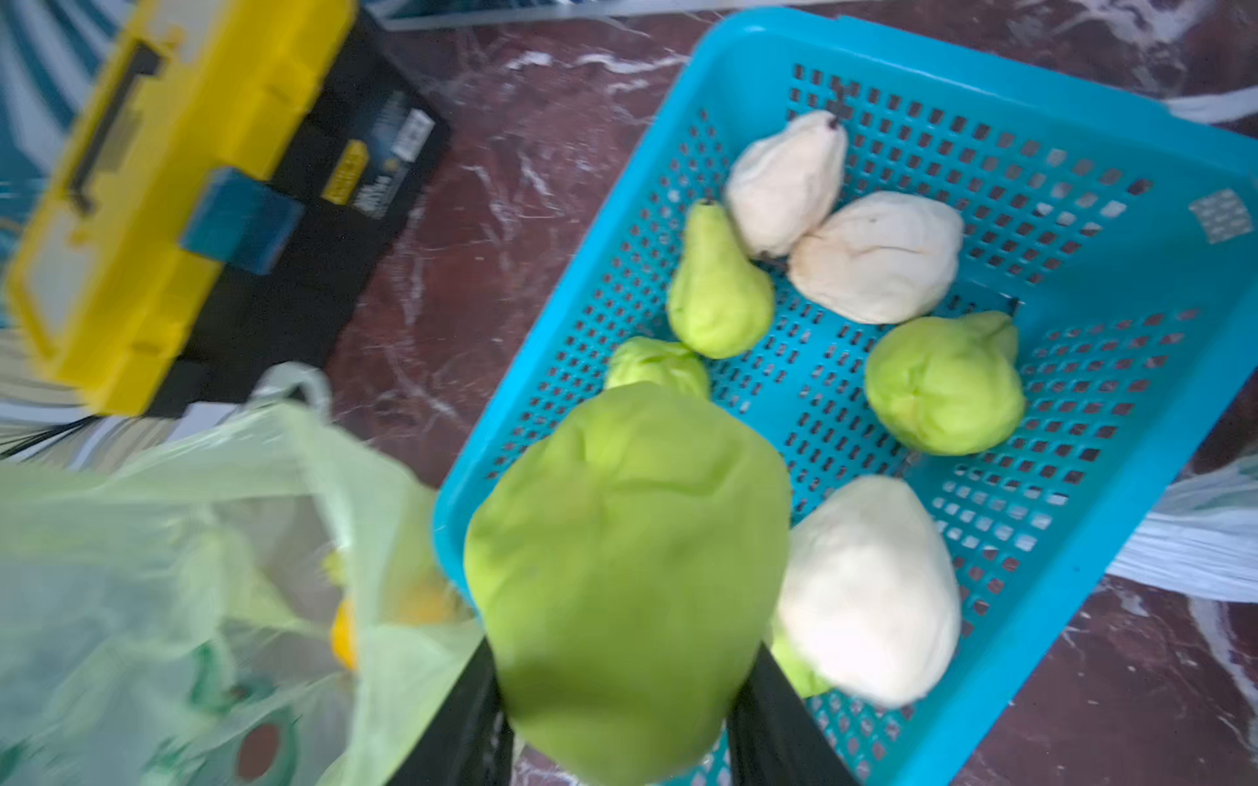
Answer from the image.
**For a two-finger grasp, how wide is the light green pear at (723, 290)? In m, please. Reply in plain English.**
The span of the light green pear at (723, 290) from edge to edge is 0.061 m.

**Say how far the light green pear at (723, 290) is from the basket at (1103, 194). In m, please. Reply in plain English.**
The distance of the light green pear at (723, 290) from the basket at (1103, 194) is about 0.171 m.

